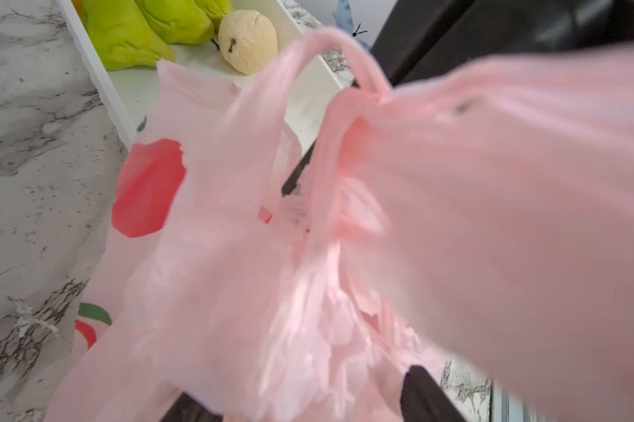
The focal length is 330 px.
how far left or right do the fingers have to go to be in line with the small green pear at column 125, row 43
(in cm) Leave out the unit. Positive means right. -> -17.3
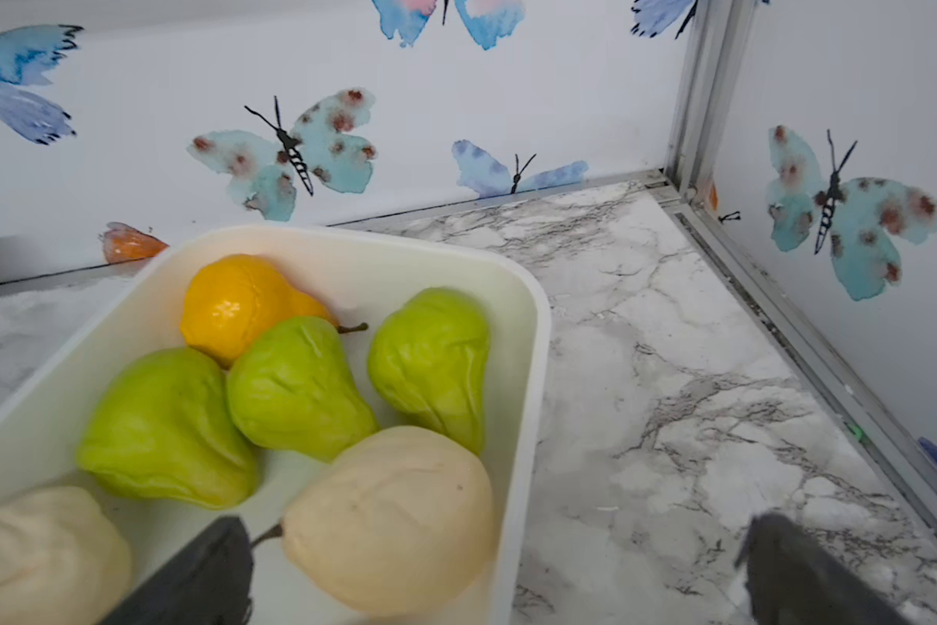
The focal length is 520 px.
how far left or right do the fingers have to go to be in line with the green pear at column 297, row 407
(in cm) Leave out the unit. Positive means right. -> -9.6
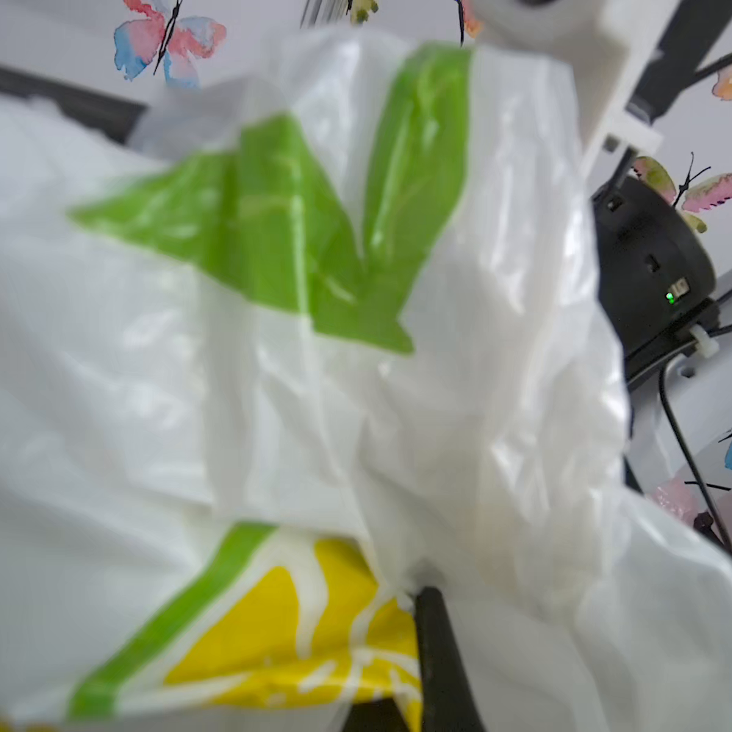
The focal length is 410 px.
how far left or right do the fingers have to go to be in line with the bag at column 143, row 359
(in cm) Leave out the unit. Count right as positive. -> -2.9
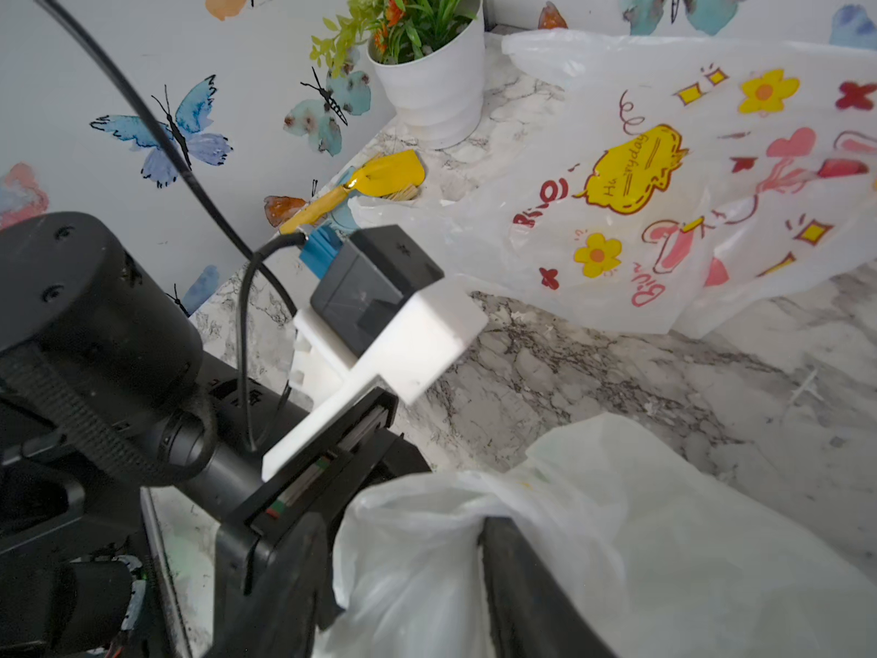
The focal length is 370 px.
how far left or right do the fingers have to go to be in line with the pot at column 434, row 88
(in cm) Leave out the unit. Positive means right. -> +3.8
